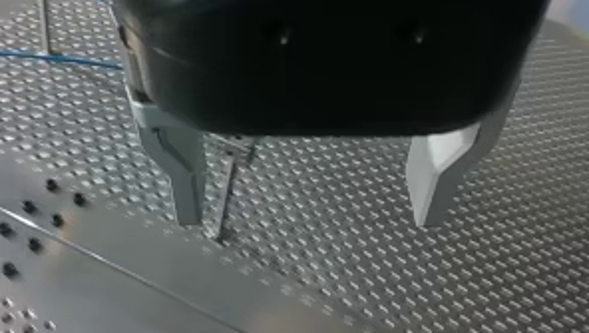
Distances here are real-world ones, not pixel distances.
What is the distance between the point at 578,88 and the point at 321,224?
47.5 centimetres

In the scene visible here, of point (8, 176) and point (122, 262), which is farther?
point (8, 176)

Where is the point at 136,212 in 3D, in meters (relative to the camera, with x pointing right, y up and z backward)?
(-0.146, -0.042, -0.550)

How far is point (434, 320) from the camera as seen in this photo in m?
0.540

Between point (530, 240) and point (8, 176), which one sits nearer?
point (8, 176)

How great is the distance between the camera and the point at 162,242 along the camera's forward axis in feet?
1.749

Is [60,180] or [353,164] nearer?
[60,180]

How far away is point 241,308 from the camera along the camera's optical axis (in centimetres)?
50.6

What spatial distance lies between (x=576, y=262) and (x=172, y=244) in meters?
0.402

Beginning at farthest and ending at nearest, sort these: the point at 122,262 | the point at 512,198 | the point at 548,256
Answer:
the point at 512,198, the point at 548,256, the point at 122,262

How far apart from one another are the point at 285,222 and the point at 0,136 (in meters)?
0.289

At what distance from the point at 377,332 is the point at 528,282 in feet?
0.568

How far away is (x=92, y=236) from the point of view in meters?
0.521

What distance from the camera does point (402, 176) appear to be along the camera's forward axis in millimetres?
658

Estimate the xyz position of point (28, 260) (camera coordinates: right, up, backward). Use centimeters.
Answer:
(-22.0, -7.8, -49.1)

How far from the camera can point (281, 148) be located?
0.649 meters

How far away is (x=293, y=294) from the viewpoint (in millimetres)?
526

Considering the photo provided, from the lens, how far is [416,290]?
1.833ft

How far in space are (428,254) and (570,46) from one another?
0.510 meters

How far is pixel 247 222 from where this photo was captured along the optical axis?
0.569m

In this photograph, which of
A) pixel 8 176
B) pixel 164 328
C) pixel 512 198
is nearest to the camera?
pixel 164 328

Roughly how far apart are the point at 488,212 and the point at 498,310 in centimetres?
12.0

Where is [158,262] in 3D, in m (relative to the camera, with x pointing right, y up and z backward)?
(-0.118, -0.083, -0.518)
